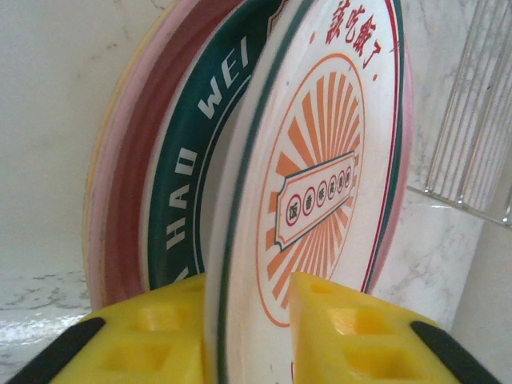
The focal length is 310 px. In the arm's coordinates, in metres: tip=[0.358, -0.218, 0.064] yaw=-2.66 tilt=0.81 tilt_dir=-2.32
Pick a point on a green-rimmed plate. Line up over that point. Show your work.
Green-rimmed plate: at (172, 184)
Where the gripper would land: (204, 256)
Offset right in the image: about -0.012 m
Offset up in the image: about 0.030 m
Image right, in the arm's axes = (cos(yaw), sin(yaw)) = (cos(-2.66), sin(-2.66)) = (-0.886, -0.463)
Image up, in the arm's axes = (-sin(yaw), cos(yaw)) = (0.463, -0.886)
Move = offset right * image right + offset up * image up = -0.012 * (-0.886, -0.463) + 0.030 * (0.463, -0.886) = (0.025, -0.021) m
Goal = tip + move = (0.358, -0.218) + (0.025, -0.021) = (0.383, -0.239) m
Distance to move = sqrt(0.025^2 + (-0.021)^2) = 0.033 m
Lined up before the move (within 0.02 m)? 0.033 >= 0.02, so no
